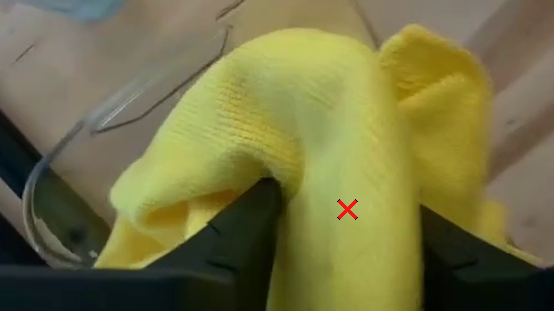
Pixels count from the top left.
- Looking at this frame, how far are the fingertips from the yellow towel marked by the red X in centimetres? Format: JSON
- {"value_cm": 2.9}
